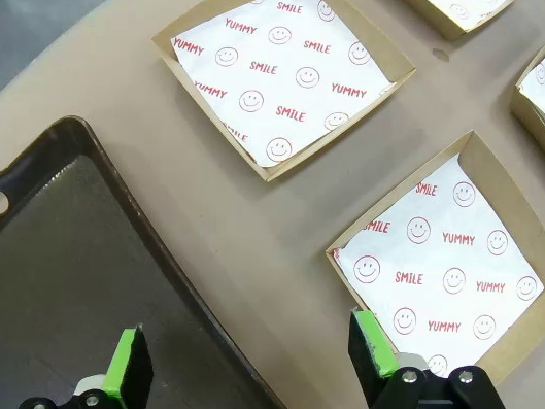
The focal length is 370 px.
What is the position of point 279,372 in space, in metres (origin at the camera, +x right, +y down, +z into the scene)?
(0.006, 0.113, 0.235)

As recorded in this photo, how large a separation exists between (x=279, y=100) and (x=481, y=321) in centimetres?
21.9

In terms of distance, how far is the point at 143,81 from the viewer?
27.8 cm

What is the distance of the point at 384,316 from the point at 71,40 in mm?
352

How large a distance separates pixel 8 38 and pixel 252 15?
4.107ft

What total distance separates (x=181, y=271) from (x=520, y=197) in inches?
9.33

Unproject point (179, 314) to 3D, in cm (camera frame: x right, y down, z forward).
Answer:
(-6.2, 7.4, 23.9)

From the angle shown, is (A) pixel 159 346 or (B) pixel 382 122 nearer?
(A) pixel 159 346

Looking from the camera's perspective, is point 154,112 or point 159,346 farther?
point 154,112

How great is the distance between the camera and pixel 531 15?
278 millimetres

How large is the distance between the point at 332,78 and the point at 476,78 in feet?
0.408

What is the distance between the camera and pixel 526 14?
0.277 meters

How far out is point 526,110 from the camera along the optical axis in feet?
0.765

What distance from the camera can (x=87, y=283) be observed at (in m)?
0.246

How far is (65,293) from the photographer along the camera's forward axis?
24.6cm

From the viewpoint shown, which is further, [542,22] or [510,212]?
[542,22]

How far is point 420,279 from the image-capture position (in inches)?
9.42

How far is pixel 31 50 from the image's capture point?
0.985 metres

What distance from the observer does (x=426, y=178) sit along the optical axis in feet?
0.812

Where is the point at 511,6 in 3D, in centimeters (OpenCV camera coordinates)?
(23.7, -19.3, 27.7)
